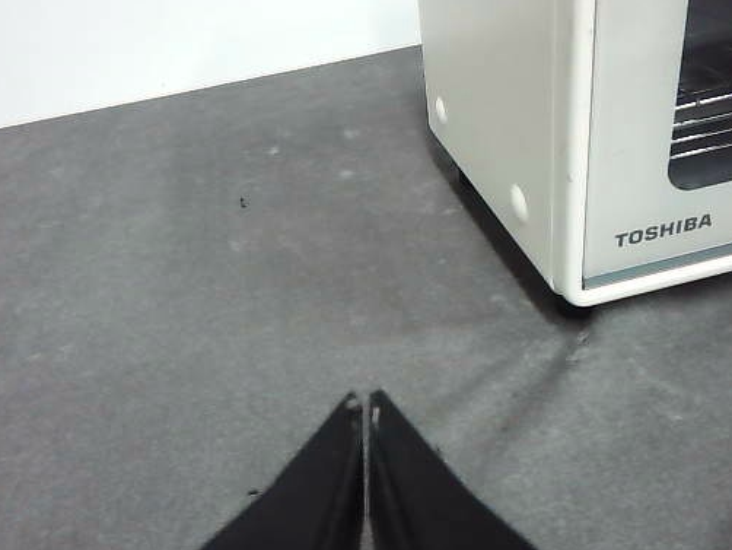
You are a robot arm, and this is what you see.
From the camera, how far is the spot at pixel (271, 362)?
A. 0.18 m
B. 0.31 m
B
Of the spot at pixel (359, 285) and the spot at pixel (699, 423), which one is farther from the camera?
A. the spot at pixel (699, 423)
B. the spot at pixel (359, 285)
B
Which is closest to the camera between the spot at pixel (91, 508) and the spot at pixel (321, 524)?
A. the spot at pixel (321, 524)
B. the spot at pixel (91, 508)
A
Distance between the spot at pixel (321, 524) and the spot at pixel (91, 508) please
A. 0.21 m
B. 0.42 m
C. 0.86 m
A
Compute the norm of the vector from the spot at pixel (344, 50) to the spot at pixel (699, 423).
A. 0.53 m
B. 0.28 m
A
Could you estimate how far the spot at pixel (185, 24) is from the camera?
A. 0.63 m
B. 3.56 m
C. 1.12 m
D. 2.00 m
A
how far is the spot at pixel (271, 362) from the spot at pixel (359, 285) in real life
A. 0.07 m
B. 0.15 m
A
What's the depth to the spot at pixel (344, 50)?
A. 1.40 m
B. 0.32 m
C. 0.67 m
C
